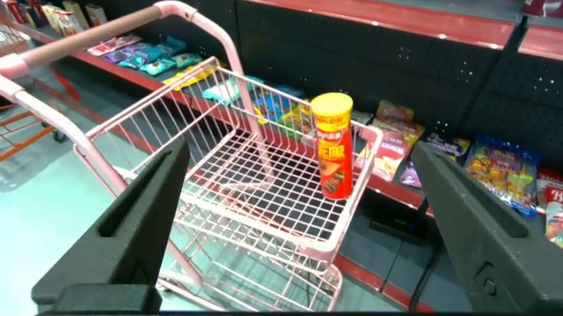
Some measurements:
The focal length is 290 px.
* **the can real width:** 6.1 centimeters
